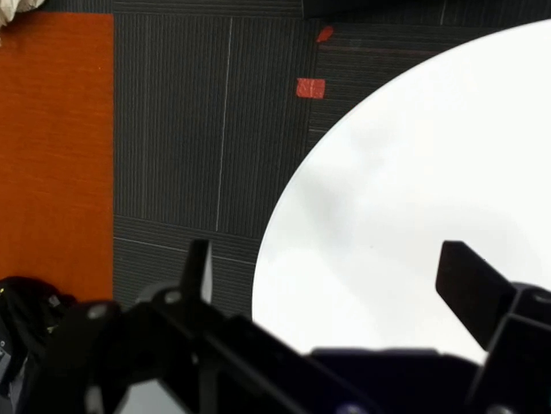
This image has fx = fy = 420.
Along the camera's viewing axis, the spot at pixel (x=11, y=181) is 1449 mm out.
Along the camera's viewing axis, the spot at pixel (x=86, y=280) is 1469 mm out.
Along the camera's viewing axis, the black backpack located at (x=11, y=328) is 1370 mm out.
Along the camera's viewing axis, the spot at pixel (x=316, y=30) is 1102 mm out.
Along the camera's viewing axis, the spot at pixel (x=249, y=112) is 1194 mm out.
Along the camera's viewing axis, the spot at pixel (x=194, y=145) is 1257 mm out.
